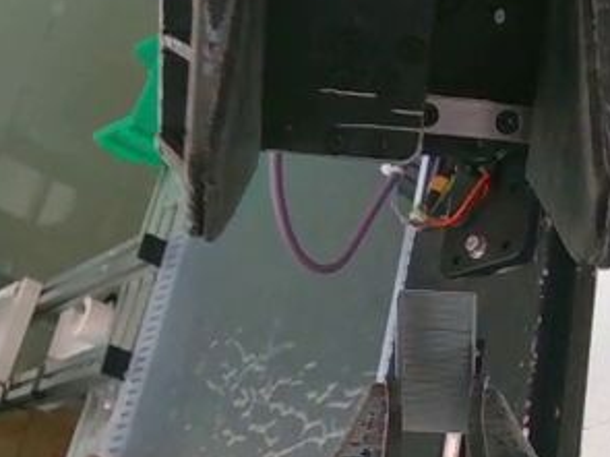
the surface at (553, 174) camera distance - 0.178 m.
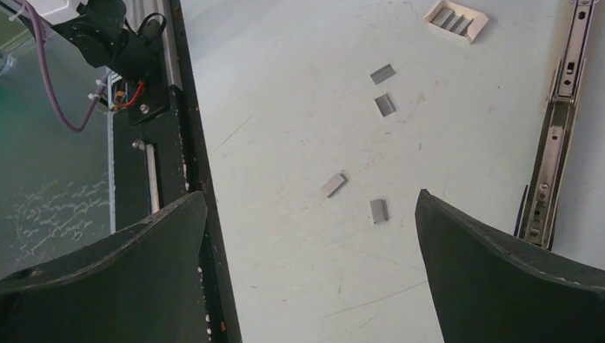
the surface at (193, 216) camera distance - 0.135 m.
